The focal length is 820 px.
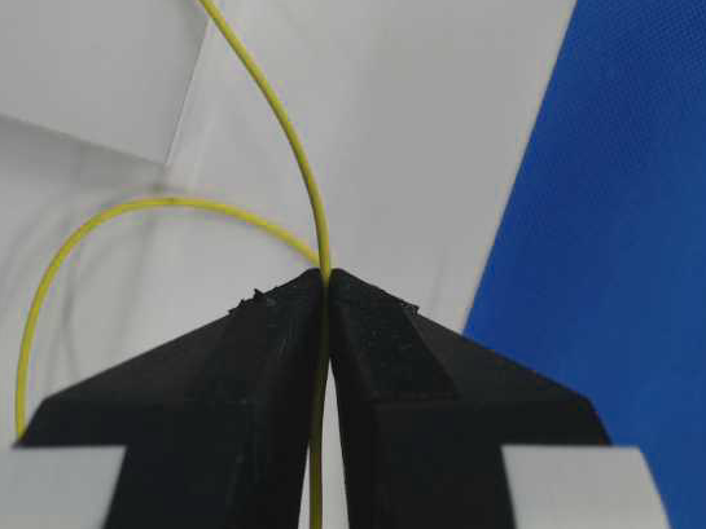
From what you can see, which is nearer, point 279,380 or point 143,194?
point 279,380

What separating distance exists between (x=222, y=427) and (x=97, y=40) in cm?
14.4

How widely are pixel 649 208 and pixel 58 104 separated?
161 mm

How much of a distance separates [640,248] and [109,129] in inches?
5.86

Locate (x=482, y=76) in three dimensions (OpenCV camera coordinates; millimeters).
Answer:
(34, -49, 217)

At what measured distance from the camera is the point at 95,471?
2.62 inches

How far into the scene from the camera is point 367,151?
0.699 feet

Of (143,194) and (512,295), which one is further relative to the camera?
(512,295)

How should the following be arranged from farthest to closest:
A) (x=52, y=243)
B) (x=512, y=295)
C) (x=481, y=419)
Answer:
1. (x=512, y=295)
2. (x=52, y=243)
3. (x=481, y=419)

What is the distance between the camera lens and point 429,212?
219 mm

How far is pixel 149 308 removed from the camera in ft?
0.677

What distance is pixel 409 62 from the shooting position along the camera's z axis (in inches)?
8.37

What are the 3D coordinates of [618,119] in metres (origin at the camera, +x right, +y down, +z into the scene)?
(0.074, -0.040, 0.233)

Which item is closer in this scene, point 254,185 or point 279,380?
point 279,380

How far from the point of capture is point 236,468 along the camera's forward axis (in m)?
0.067

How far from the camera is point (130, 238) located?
203mm

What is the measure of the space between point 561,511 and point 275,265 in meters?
0.151

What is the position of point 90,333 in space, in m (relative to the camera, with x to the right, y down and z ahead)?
(-0.066, 0.017, 0.205)

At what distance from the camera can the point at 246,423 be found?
0.237 feet

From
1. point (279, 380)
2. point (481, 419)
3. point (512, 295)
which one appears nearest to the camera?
point (481, 419)

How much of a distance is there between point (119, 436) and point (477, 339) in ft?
0.563

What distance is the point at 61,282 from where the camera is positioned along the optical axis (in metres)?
0.202

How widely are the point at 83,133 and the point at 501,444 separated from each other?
0.151 meters
